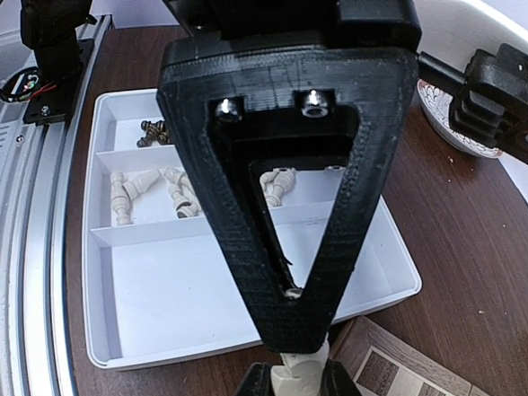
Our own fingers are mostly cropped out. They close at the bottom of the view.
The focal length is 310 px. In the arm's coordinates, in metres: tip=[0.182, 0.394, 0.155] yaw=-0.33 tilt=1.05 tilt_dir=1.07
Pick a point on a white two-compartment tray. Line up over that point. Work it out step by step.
White two-compartment tray: at (162, 300)
Where the gripper would land: (296, 376)
Gap right in the picture: about -0.070 m
Gap up in the picture: about 0.062 m
Picture right, in the arm's axes = (cos(yaw), sin(yaw)) = (cos(-0.33), sin(-0.33)) = (0.946, -0.324)
Picture up, in the arm's axes = (-sin(yaw), cos(yaw)) = (0.324, 0.946)
Move = gap right * picture right + gap up * picture up = -0.070 * (0.946, -0.324) + 0.062 * (0.324, 0.946) = (-0.046, 0.081) m
Goal = tip + move = (0.182, 0.394) + (-0.046, 0.081) = (0.136, 0.475) m
Length of the move = sqrt((-0.046)^2 + 0.081^2) = 0.093 m
Already lined up (within 0.02 m)? 0.093 >= 0.02, so no
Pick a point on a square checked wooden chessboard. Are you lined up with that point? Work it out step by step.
Square checked wooden chessboard: at (411, 394)
Where the gripper would land: (296, 376)
Gap right in the picture: about 0.135 m
Gap up in the picture: about -0.012 m
Picture right, in the arm's axes = (cos(yaw), sin(yaw)) = (cos(-0.33), sin(-0.33)) = (0.946, -0.324)
Picture up, in the arm's axes = (-sin(yaw), cos(yaw)) = (0.324, 0.946)
Move = gap right * picture right + gap up * picture up = 0.135 * (0.946, -0.324) + (-0.012) * (0.324, 0.946) = (0.124, -0.055) m
Goal = tip + move = (0.182, 0.394) + (0.124, -0.055) = (0.306, 0.339) m
Length of the move = sqrt(0.124^2 + (-0.055)^2) = 0.136 m
Lined up (within 0.02 m)? 0.136 >= 0.02, so no
